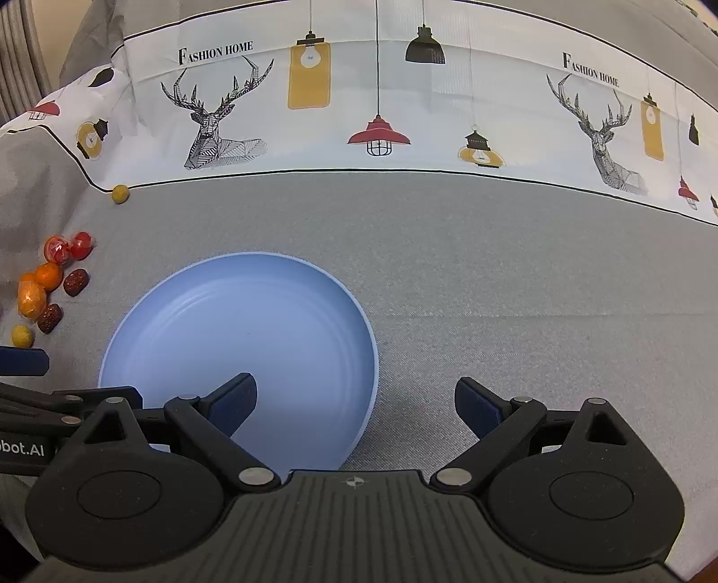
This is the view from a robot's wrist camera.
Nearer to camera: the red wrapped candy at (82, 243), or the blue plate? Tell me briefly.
Closer: the blue plate
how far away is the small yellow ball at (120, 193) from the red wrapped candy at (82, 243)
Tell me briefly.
Roughly 9.7 centimeters.
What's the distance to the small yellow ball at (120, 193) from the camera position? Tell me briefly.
Around 34.8 centimeters.
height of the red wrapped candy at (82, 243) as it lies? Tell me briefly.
It's 2.7 centimeters tall.
